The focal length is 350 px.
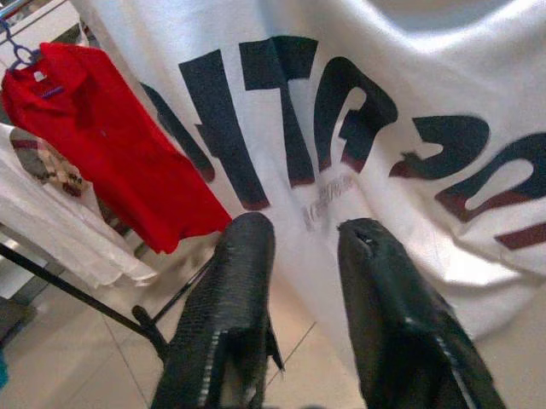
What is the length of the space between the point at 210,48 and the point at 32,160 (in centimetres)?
62.8

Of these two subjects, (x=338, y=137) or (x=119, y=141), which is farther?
(x=119, y=141)

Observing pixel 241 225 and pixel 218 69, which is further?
pixel 218 69

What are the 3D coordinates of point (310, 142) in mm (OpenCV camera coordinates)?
(25, -44, 250)

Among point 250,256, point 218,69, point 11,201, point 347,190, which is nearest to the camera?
point 250,256

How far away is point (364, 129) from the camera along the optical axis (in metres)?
0.245

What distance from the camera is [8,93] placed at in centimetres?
73.7

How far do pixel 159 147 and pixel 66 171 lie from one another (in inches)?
7.46

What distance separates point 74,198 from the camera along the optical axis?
0.732m

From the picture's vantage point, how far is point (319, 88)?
0.229 metres

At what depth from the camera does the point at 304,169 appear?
0.254 metres

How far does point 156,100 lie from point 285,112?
83 millimetres

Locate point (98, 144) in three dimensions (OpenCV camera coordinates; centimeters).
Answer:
(-41.1, -13.7, 79.9)

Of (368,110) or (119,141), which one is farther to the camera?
(119,141)

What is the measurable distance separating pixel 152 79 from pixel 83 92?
0.627 meters

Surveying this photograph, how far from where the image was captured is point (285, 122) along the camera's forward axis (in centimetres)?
22.8

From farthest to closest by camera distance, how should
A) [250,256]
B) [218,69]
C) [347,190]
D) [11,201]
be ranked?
[11,201] > [347,190] > [218,69] > [250,256]

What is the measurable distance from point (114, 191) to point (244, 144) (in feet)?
2.428

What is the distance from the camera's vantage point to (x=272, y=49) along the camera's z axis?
0.197m

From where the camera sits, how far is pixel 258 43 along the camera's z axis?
0.192 meters

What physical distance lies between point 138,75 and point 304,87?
0.102 m

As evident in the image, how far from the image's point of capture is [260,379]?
0.066 m

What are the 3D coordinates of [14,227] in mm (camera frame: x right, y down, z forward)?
(-578, 55, 757)
